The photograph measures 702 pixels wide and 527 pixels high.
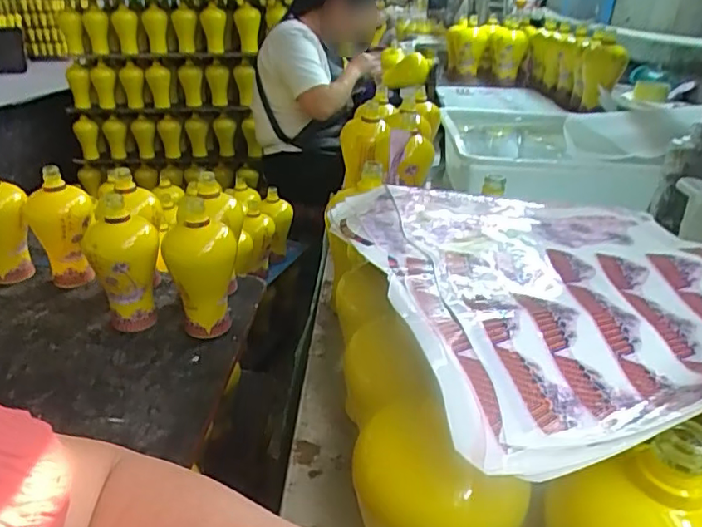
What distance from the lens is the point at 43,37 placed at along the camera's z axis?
64.18 inches

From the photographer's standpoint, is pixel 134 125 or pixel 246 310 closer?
pixel 246 310

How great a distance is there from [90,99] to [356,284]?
6.127 ft

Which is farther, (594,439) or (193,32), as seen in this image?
(193,32)

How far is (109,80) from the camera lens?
1.94 metres

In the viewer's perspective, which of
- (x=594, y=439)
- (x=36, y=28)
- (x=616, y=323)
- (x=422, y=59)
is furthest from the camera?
(x=36, y=28)

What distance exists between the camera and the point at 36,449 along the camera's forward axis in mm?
258

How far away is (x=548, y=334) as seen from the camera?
1.263ft

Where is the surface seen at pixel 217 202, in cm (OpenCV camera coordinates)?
(-20.7, -9.5, 86.8)

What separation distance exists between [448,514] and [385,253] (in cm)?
22.4

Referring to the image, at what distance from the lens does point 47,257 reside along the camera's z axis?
0.94 meters

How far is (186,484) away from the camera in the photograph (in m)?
0.29

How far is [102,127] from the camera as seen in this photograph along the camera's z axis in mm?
2085

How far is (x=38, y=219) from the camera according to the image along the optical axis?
35.17 inches

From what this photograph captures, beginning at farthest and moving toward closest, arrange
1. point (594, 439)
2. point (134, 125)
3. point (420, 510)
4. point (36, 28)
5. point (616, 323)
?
point (134, 125)
point (36, 28)
point (616, 323)
point (420, 510)
point (594, 439)

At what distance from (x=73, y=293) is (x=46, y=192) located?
0.19 metres

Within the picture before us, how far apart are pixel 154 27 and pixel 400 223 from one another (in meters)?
1.53

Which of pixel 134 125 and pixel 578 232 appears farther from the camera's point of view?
pixel 134 125

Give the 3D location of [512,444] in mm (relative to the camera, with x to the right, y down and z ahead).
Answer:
(86, 97, 314)

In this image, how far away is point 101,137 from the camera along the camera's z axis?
7.047ft

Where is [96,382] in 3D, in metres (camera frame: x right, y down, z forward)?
(-0.348, 0.163, 0.754)

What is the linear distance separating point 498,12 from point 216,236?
1.41m

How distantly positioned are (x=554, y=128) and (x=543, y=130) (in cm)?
2.0
